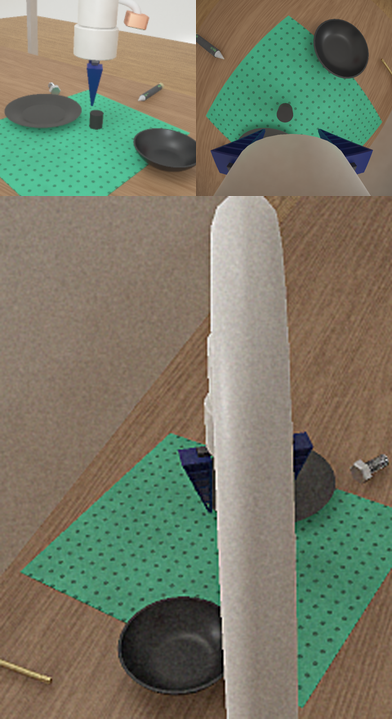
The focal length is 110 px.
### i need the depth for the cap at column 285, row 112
17.9 centimetres

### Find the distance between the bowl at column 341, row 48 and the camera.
19.4 centimetres

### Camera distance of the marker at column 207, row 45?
16.5 centimetres

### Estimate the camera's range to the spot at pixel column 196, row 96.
19.6 centimetres

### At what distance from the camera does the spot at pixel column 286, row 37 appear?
19.0 centimetres

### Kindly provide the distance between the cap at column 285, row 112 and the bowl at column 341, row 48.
16.7 centimetres

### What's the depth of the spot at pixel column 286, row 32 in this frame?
18.8 centimetres

